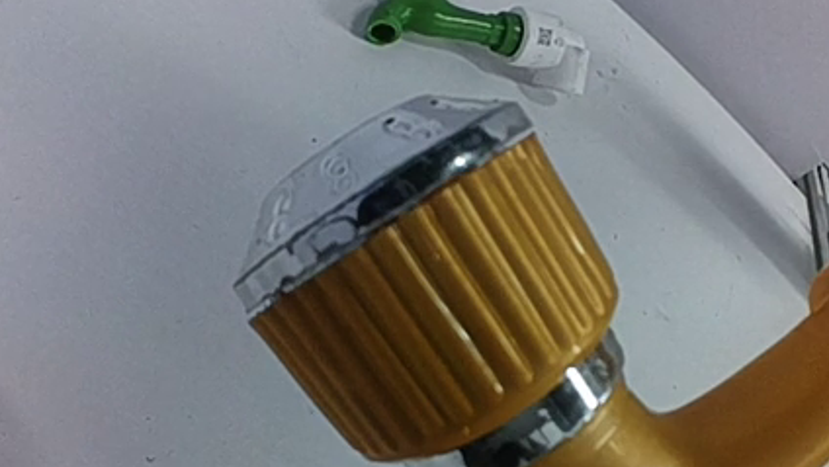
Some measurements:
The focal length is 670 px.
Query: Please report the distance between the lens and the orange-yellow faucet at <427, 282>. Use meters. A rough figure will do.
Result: around 0.06 m
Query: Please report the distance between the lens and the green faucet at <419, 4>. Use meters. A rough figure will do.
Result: around 0.35 m
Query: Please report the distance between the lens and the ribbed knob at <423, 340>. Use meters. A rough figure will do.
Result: around 0.06 m
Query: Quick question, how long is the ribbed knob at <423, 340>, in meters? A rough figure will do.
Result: around 0.03 m
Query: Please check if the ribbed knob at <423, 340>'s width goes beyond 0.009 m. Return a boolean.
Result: true
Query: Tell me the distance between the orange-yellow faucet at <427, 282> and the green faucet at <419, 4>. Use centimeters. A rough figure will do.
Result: around 34 cm
